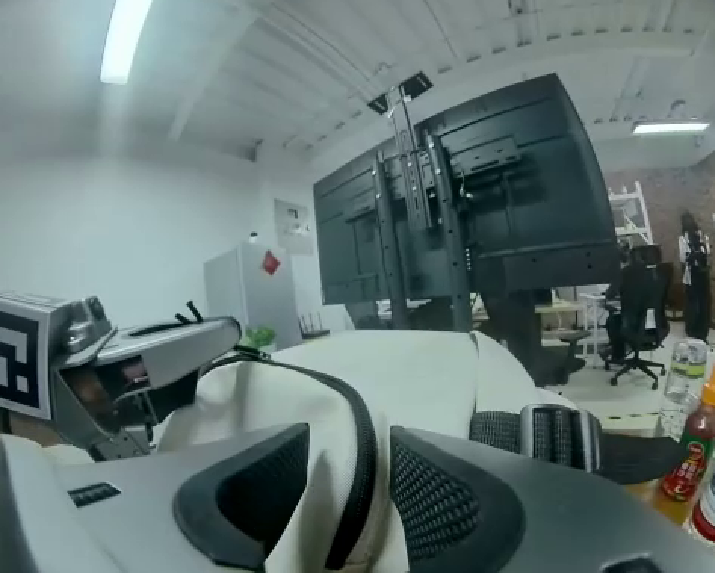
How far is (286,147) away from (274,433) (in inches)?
121.89

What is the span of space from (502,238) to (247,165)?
8.444 feet

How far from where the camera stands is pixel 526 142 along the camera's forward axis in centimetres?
56.2

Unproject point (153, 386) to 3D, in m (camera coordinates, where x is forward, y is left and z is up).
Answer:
(0.108, 0.132, -0.062)

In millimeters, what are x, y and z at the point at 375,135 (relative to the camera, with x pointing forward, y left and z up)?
(2577, -229, 1866)

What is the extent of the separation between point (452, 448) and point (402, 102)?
0.999m

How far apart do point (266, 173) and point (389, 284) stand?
2219 millimetres

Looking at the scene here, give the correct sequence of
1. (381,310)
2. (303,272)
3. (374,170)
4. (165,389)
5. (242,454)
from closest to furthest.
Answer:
(242,454) → (165,389) → (374,170) → (303,272) → (381,310)

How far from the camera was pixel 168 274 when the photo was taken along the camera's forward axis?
152.7cm

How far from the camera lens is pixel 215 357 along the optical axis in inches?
5.78

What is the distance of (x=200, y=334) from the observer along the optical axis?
140 millimetres

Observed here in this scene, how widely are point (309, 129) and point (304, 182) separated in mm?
611

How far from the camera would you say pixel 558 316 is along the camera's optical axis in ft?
7.478

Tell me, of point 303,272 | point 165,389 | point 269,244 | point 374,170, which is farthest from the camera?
point 303,272

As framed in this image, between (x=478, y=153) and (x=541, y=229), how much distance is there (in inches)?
11.25

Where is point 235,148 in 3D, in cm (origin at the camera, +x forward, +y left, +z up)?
(214.6, 131.4, 153.4)

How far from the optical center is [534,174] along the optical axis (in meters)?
0.559

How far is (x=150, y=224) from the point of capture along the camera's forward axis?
4.798 ft

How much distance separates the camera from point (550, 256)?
53.2 centimetres

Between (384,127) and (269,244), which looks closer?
(269,244)

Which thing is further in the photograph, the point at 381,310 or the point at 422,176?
the point at 381,310

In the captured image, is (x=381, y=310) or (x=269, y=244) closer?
(x=269, y=244)

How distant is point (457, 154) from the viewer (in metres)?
0.635
